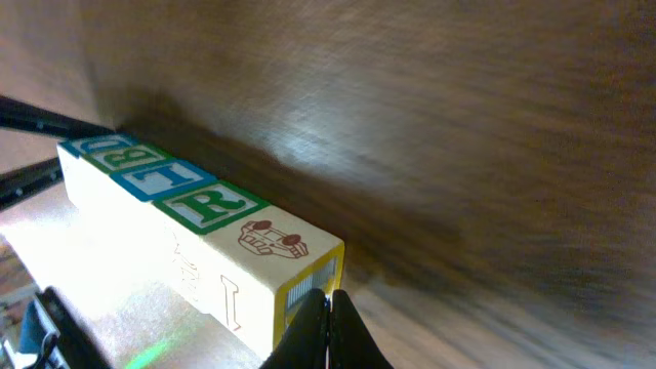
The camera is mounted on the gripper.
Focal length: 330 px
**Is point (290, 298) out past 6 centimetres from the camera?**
yes

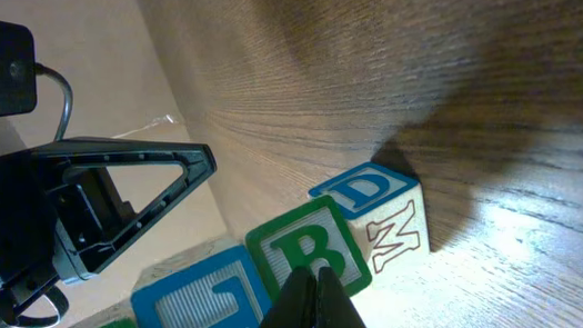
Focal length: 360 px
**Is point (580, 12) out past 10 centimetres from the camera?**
no

